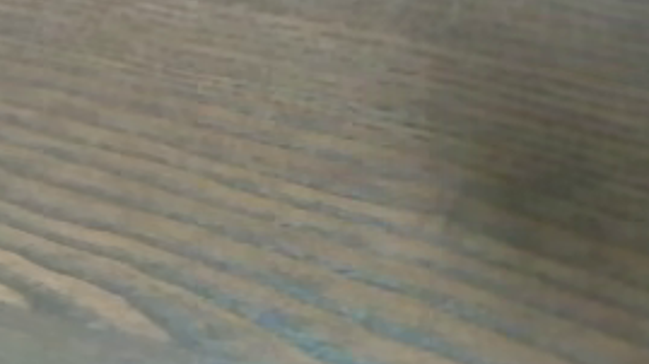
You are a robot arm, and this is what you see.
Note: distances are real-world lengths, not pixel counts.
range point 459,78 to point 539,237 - 7 cm
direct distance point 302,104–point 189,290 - 9 cm
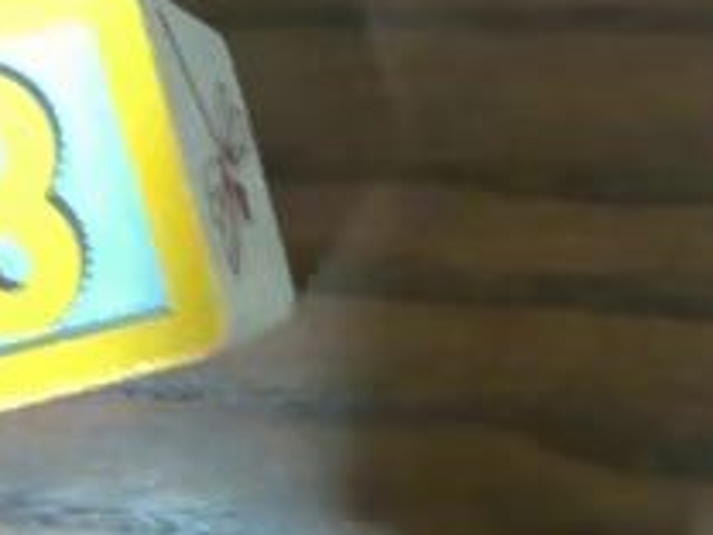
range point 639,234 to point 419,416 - 3 cm
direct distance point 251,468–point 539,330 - 3 cm
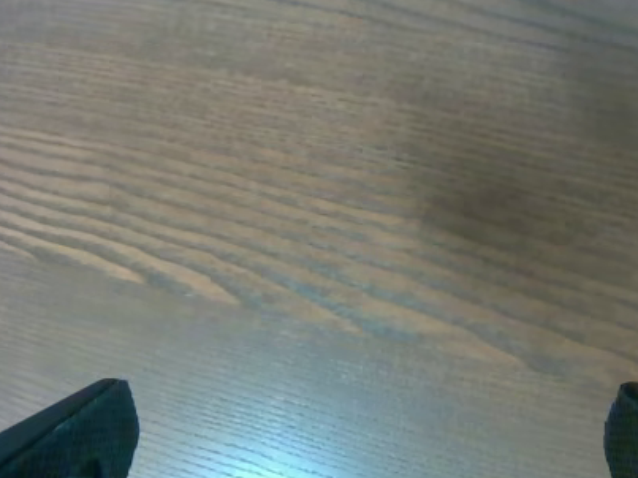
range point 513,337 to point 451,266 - 5 cm
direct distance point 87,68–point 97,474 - 33 cm
